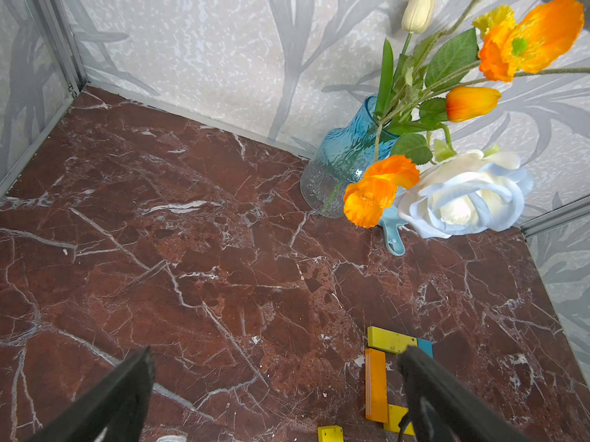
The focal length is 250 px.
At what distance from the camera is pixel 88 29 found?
38.5cm

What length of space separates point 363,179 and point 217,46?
36.9 centimetres

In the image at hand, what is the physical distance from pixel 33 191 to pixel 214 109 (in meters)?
0.327

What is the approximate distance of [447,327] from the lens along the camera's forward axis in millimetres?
501

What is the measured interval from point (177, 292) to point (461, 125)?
612mm

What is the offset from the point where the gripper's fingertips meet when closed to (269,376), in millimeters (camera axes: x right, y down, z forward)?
(-29, 152, 246)

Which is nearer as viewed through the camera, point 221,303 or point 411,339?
point 221,303

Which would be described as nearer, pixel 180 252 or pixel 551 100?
pixel 180 252

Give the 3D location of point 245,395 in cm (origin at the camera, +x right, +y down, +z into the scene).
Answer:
(-6.6, 21.4, 32.1)

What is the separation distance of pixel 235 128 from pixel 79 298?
0.382 meters

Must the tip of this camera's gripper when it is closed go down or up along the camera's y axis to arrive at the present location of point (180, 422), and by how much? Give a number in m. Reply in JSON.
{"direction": "down", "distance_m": 0.173}

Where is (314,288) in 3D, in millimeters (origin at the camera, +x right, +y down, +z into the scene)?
(31, 108, 427)

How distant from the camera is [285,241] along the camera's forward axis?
0.445 metres

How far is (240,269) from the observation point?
1.282ft

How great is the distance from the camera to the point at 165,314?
32.3cm

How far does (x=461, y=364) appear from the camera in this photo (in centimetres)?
47.7

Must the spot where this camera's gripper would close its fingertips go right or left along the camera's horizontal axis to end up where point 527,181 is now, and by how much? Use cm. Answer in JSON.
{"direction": "right", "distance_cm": 17.1}

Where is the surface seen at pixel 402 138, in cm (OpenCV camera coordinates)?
(10.7, -7.8, 25.9)

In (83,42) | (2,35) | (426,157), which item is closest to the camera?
(426,157)

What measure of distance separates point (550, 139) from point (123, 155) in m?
0.844

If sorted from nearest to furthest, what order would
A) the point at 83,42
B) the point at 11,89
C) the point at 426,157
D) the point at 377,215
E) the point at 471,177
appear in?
the point at 471,177, the point at 377,215, the point at 426,157, the point at 11,89, the point at 83,42

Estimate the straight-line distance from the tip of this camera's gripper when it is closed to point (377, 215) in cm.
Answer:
17.0

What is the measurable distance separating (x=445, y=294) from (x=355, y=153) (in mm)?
351

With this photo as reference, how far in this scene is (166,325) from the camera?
0.319 metres

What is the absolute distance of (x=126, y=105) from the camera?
43.7cm

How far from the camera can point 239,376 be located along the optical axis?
0.328m

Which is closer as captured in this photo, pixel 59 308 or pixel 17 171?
pixel 59 308
